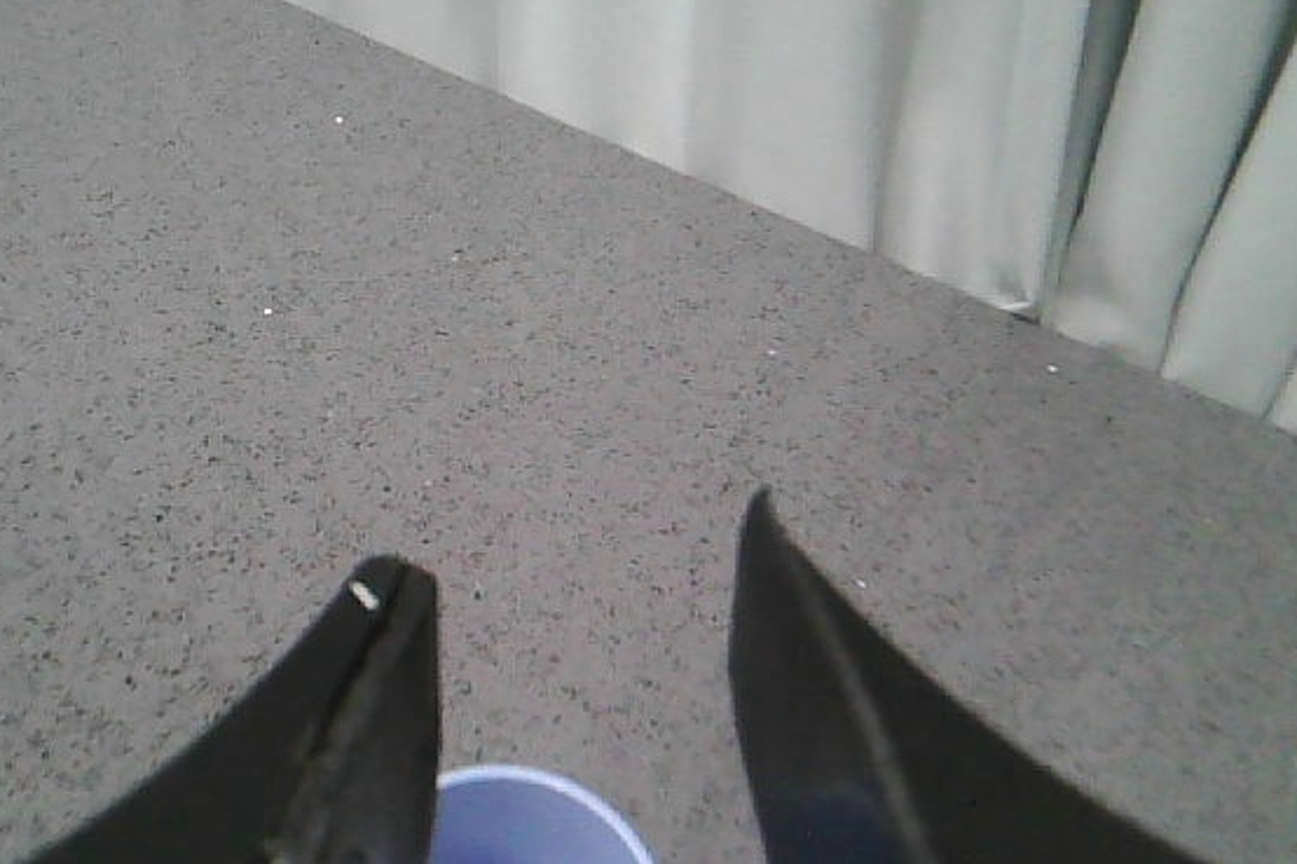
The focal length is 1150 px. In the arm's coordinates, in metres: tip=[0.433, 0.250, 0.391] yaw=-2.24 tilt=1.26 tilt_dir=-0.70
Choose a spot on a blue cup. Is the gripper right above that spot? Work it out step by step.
Blue cup: at (525, 837)
Spot straight below the gripper: below the image
Error right in the image: about -0.003 m
Error up in the image: about 0.072 m
Image right, in the arm's axes = (cos(yaw), sin(yaw)) = (cos(-2.24), sin(-2.24)) = (-0.620, -0.784)
Image up, in the arm's axes = (-sin(yaw), cos(yaw)) = (0.784, -0.620)
Move = error right * image right + error up * image up = -0.003 * (-0.620, -0.784) + 0.072 * (0.784, -0.620) = (0.058, -0.042) m
Target = tip + move = (0.433, 0.250) + (0.058, -0.042) = (0.491, 0.208) m
Length of the move = sqrt(0.058^2 + (-0.042)^2) = 0.072 m
Lined up (within 0.02 m)? 0.072 >= 0.02, so no
